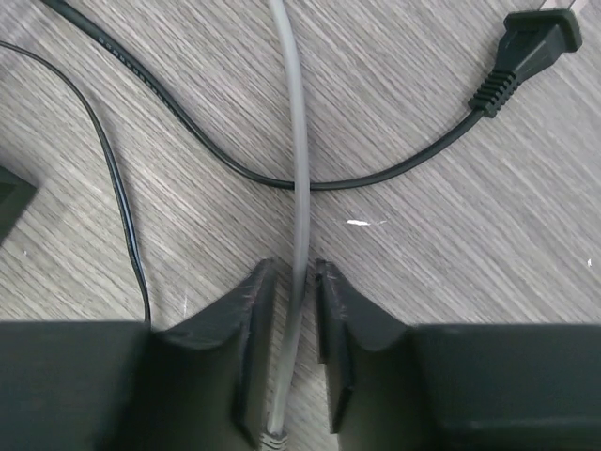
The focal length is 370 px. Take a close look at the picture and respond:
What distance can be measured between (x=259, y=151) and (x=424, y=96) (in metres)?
0.076

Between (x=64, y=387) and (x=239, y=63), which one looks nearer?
(x=64, y=387)

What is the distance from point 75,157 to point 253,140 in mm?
70

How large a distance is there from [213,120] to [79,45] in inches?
2.34

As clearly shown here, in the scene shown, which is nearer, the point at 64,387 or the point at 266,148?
the point at 64,387

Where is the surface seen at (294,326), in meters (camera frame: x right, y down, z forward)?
(-0.003, 0.041, 0.150)

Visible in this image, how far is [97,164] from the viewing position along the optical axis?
5.70 inches

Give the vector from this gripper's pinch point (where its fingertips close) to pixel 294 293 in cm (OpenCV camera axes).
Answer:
(0.0, 1.0, 0.0)

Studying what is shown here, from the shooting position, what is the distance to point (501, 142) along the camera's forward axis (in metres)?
0.163

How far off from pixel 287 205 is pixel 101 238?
0.247 ft

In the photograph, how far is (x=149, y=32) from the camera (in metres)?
0.146

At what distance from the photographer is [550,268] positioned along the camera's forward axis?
166 mm

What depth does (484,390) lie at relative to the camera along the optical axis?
1.21 inches

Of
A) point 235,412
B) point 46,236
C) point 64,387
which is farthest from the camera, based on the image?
point 46,236

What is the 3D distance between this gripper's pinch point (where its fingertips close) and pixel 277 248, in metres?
0.012

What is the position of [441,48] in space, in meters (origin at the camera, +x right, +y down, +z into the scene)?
(0.061, -0.077, 0.159)

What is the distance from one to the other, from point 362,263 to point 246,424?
0.094 metres

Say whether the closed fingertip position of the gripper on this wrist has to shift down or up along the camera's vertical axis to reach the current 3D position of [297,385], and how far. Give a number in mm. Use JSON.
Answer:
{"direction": "down", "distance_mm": 50}

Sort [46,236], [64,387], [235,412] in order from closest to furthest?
[64,387] < [235,412] < [46,236]

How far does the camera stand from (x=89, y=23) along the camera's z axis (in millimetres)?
142

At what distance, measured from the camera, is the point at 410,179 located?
158 millimetres

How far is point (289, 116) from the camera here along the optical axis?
15.3cm

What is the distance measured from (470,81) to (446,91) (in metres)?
0.012

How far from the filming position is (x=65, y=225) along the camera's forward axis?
0.144 metres

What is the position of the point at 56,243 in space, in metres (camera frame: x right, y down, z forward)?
(-0.097, 0.007, 0.144)

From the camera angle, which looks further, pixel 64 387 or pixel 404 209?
pixel 404 209

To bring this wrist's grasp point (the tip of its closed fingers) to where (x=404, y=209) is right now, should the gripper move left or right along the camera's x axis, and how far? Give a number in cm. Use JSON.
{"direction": "right", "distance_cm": 4.7}
